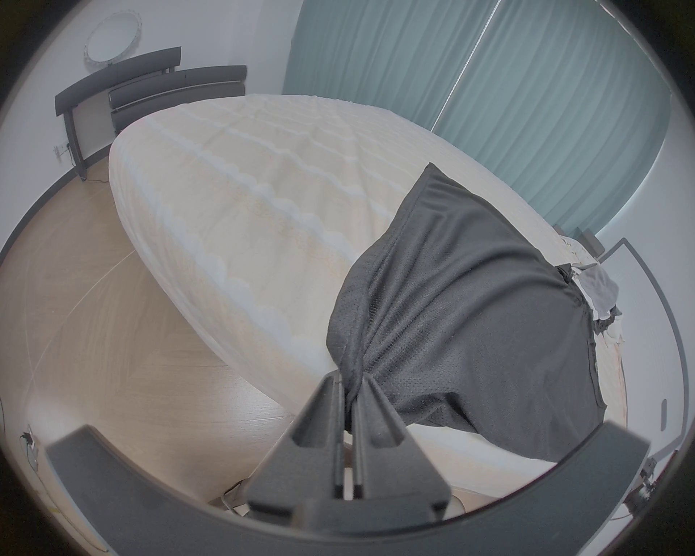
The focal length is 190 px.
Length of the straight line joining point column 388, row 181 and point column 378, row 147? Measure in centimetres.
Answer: Roughly 14.2 cm
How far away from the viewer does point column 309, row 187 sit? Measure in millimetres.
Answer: Roughly 171 mm
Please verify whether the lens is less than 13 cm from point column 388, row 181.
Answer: No
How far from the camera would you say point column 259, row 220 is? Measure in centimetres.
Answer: Roughly 13.1 cm
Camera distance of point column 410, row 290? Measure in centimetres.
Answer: Roughly 13.1 cm
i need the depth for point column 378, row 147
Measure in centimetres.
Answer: Roughly 31.3 cm
